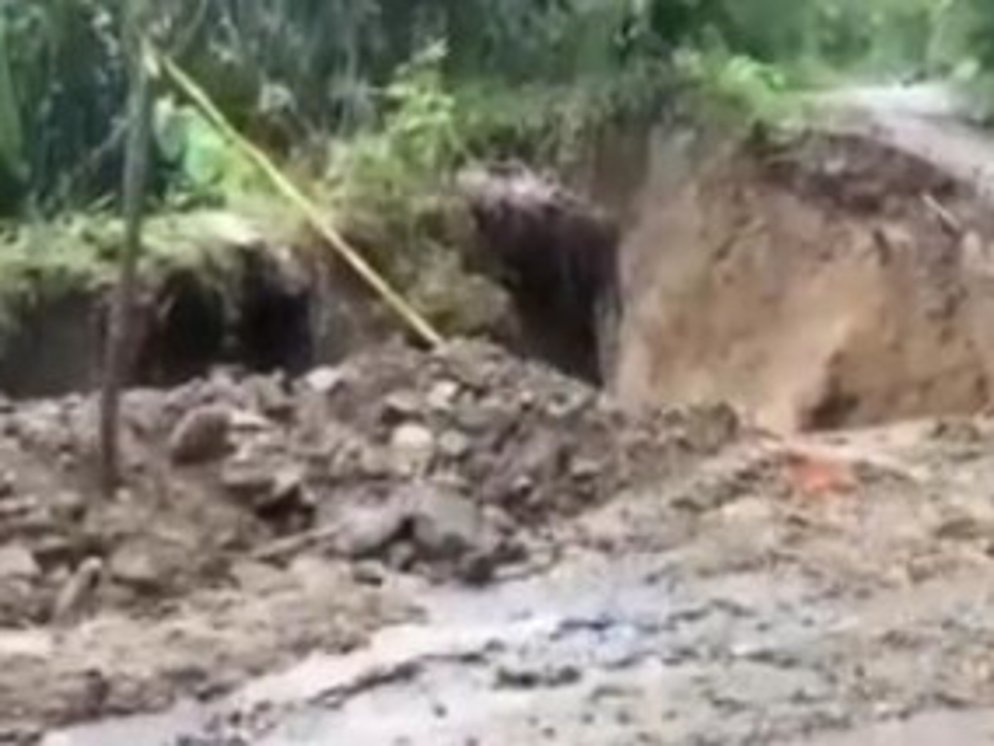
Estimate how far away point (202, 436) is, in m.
5.37
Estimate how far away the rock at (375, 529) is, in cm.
501.2
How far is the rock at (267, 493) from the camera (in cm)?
519.9
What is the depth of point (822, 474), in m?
5.57
